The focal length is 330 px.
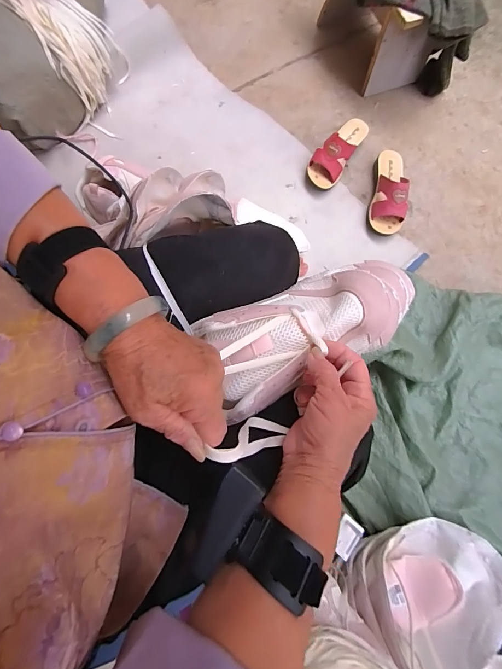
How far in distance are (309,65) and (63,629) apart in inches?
45.68

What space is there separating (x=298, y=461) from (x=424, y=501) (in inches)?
22.67

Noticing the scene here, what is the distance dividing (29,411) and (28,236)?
11.3 centimetres

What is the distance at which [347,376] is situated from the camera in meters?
0.326

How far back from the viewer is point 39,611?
0.610ft

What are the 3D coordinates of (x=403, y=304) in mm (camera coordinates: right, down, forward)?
(167, -42, 389)

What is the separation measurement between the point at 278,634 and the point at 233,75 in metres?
1.085

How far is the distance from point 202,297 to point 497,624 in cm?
64.9

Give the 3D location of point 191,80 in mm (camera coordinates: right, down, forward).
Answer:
(-169, -714, 788)

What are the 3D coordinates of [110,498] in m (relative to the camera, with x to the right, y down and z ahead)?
(-0.097, 0.104, 0.243)

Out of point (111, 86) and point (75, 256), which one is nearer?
point (75, 256)

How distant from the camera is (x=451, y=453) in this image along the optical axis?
2.583ft

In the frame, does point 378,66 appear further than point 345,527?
Yes

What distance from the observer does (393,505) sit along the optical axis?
29.37 inches

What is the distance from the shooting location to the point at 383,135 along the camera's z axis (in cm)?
83.4

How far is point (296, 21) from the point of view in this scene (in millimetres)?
855

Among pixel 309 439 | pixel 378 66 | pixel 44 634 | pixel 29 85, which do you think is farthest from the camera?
pixel 378 66

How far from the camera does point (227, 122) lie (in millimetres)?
783

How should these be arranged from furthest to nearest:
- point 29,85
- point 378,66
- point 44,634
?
point 378,66
point 29,85
point 44,634

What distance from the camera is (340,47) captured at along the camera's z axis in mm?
847

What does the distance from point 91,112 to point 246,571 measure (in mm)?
966

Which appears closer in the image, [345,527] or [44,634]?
[44,634]

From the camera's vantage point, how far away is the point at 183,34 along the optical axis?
0.790 m
